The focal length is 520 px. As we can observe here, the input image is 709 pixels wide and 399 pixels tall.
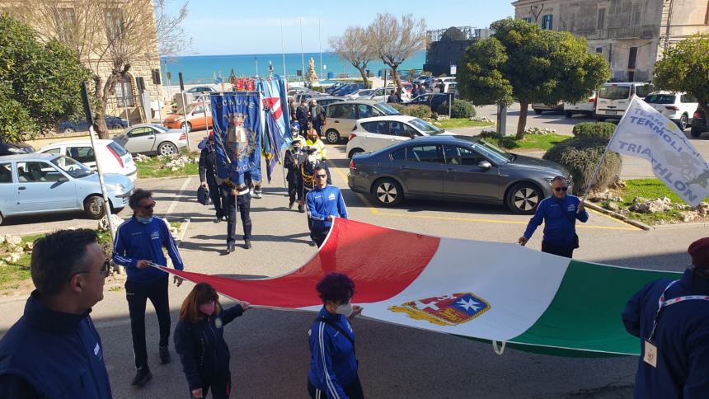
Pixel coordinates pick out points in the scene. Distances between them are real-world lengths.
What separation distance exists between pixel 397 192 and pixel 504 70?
8.06 m

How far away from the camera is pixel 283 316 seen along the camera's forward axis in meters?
6.93

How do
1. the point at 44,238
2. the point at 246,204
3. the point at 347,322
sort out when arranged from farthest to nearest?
the point at 246,204, the point at 347,322, the point at 44,238

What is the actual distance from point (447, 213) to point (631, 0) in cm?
4457

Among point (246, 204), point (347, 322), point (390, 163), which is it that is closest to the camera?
point (347, 322)

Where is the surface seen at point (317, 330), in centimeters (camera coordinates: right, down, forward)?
(-26, 93, 369)

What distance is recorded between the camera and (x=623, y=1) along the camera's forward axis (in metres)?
46.9

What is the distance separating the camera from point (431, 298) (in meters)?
5.57

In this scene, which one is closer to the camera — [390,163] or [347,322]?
[347,322]

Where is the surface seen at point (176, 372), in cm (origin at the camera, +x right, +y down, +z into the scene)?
(-194, 189, 568)

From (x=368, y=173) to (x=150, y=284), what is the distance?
7.74 meters

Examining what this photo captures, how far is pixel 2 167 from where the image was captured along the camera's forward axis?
11.7 meters

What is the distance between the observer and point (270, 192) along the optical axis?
14391 millimetres

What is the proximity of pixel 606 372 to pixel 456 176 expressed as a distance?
6.73 meters

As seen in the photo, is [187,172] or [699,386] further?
[187,172]

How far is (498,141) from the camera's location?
777 inches

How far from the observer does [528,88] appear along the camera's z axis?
705 inches

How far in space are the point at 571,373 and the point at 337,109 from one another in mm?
17864

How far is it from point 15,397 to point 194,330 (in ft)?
6.84

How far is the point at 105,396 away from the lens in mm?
2578

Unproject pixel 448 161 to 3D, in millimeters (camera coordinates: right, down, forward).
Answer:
(2152, -882, 11961)

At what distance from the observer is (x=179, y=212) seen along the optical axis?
12.6 metres
